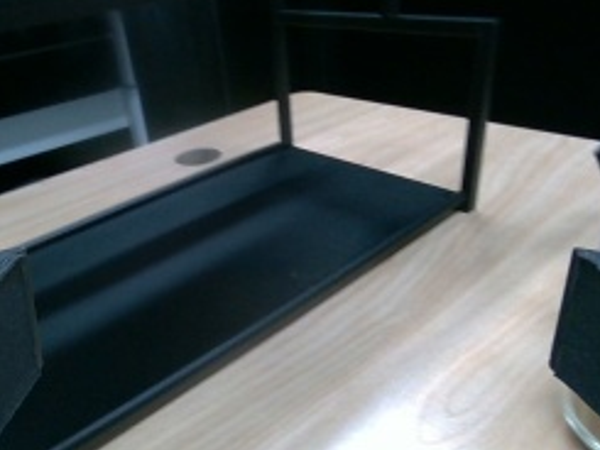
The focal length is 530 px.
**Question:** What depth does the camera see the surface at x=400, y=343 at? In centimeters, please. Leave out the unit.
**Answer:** 21.3

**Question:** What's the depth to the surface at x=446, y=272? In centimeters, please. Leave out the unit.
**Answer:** 25.3

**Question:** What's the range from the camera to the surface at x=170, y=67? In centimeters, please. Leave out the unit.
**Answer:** 171.3

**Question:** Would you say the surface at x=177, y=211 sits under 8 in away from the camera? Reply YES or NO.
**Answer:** NO

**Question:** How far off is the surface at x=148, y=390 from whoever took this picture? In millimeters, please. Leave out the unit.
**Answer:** 190

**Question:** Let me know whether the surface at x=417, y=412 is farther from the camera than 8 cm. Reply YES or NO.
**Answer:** YES

